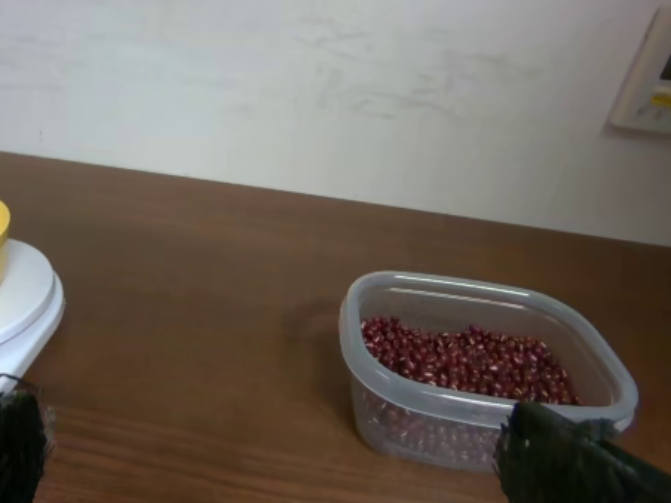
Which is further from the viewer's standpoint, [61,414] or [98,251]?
[98,251]

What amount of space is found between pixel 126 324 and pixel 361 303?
180 millimetres

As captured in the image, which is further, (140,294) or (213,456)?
(140,294)

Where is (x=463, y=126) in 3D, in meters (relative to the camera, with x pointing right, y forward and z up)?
(0.148, 0.582, 0.146)

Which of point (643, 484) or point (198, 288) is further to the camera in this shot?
point (198, 288)

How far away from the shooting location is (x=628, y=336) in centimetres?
46.9

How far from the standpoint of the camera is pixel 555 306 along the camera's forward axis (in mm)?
340

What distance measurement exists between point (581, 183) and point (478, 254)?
17.4 centimetres

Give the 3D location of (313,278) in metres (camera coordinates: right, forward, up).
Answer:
(-0.022, 0.458, -0.025)

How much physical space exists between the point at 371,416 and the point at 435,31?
419 millimetres

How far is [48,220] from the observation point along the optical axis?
0.46m

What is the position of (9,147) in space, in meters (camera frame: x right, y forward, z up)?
(-0.430, 0.586, 0.138)

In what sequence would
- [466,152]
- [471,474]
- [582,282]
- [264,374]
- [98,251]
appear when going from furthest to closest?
[466,152]
[582,282]
[98,251]
[264,374]
[471,474]

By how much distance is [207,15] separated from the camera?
514mm

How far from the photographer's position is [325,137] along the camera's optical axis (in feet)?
1.93

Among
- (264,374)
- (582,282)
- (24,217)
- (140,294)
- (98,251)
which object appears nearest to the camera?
(264,374)

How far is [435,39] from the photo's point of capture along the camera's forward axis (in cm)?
53.2

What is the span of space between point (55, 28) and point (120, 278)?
33.3 cm

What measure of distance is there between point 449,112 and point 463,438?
1.323 ft

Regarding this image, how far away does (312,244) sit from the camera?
0.51 metres

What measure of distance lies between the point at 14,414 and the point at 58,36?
1.920 ft

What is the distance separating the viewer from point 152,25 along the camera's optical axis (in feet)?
1.70

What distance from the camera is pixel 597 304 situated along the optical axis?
1.665 ft
